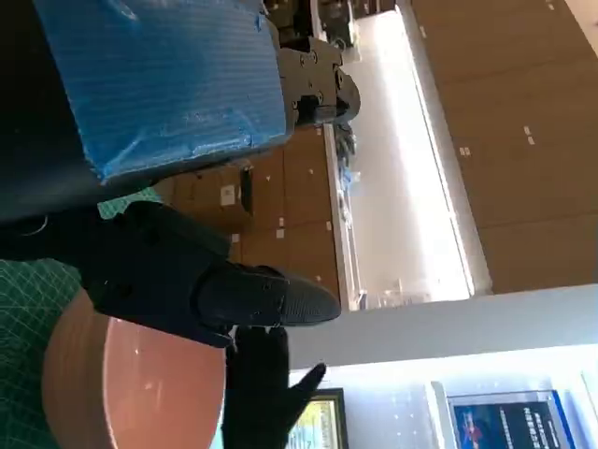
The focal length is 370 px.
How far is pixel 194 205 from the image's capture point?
6.240 feet

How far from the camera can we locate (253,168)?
220.2 cm

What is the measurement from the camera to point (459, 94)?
2.079 m

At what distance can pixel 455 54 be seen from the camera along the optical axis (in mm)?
2213

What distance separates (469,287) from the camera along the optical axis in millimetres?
1706

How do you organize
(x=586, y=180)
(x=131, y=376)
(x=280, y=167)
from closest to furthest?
(x=131, y=376) → (x=586, y=180) → (x=280, y=167)

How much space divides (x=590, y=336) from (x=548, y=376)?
170mm

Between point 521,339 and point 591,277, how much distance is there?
86.2 cm

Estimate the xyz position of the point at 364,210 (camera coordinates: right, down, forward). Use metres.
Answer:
(0.396, -0.094, 2.166)

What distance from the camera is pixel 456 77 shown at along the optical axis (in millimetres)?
2140

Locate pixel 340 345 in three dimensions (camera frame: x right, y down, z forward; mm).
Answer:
(124, 343, 1058)

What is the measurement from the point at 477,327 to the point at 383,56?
224.3 centimetres

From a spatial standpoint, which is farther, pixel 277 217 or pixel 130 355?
pixel 277 217

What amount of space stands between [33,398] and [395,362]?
2.920 feet

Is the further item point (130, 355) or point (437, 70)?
point (437, 70)

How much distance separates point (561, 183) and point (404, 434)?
1.392m

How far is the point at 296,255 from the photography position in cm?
192.4

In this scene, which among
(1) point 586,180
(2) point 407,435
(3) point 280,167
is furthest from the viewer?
(3) point 280,167

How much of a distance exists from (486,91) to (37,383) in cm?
234.4

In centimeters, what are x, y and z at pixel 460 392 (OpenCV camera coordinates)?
(46.5, 47.4, 104.2)

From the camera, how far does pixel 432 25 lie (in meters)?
2.361

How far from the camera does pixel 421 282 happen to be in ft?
6.283

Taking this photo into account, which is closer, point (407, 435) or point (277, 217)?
point (407, 435)
